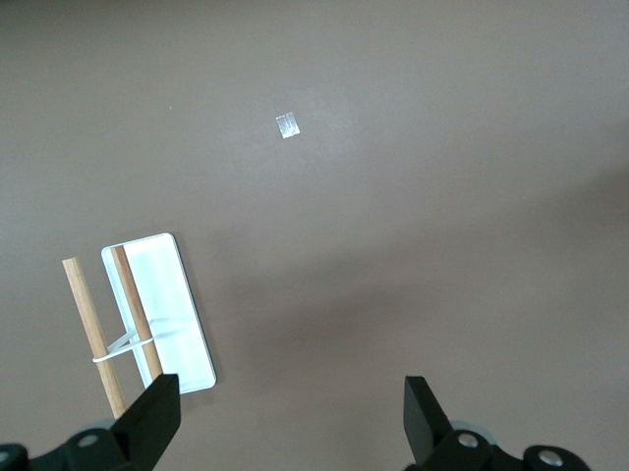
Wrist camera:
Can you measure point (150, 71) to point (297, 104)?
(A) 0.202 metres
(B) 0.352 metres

A

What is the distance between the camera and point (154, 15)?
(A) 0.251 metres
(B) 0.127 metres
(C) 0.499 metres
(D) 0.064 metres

C

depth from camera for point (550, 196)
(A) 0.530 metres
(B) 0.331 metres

A

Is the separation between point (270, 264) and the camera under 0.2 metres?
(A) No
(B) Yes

A

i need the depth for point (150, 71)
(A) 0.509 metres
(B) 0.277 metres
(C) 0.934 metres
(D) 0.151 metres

A

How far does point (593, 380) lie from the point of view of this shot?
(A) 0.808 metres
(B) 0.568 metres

B

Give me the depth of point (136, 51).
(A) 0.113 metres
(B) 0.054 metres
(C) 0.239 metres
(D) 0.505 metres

D

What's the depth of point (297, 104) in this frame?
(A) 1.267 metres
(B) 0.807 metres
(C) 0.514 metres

C

